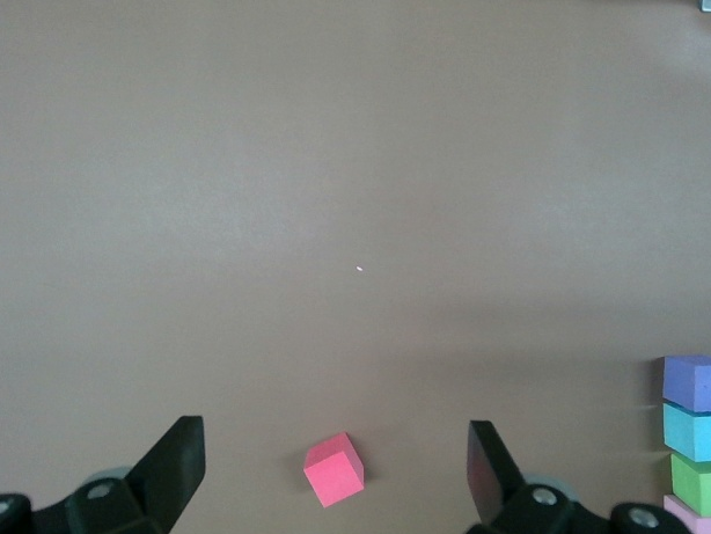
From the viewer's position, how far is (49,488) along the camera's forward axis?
646mm

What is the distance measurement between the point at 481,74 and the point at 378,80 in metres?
0.144

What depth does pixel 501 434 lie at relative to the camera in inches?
25.23

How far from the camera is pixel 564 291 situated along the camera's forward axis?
24.95 inches

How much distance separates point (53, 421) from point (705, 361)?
918mm

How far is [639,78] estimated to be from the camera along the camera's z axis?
2.044 feet

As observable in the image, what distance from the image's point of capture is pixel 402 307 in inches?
25.01

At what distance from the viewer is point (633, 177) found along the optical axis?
0.628 m

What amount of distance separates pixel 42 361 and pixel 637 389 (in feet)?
2.814

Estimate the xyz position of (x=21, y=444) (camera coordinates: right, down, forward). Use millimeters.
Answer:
(-478, 254, 643)

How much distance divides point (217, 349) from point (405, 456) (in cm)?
31.3

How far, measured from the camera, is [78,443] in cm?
64.4

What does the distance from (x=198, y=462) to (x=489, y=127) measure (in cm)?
59.5

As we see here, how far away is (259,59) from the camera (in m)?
0.624

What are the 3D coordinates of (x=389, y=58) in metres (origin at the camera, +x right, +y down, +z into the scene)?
(0.048, -0.289, 0.623)

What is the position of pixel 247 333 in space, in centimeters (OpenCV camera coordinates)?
(-15.3, 9.4, 63.8)

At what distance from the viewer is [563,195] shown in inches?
24.76

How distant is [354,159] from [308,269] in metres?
0.167
